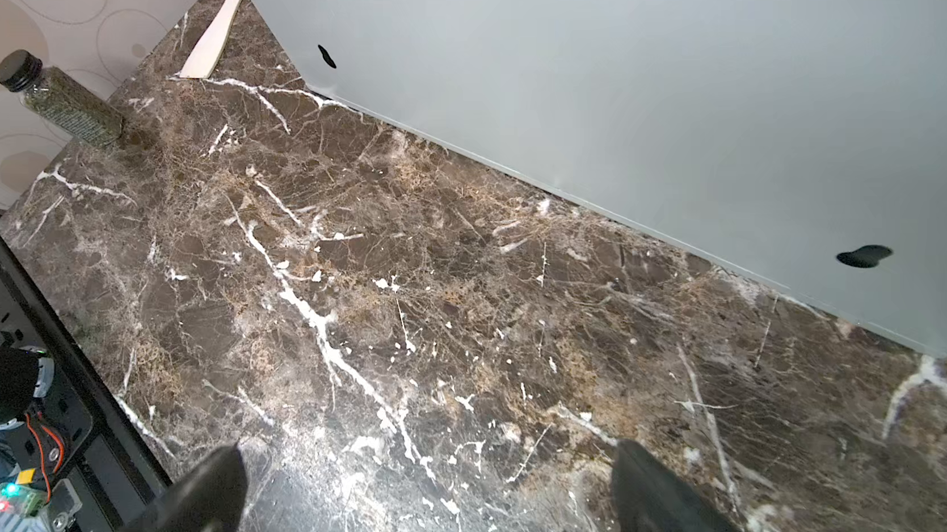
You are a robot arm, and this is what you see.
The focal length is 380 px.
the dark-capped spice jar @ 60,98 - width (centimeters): 5
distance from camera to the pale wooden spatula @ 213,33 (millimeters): 511
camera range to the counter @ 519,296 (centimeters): 29
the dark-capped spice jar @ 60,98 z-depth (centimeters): 42
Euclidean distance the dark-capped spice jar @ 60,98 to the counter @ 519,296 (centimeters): 53
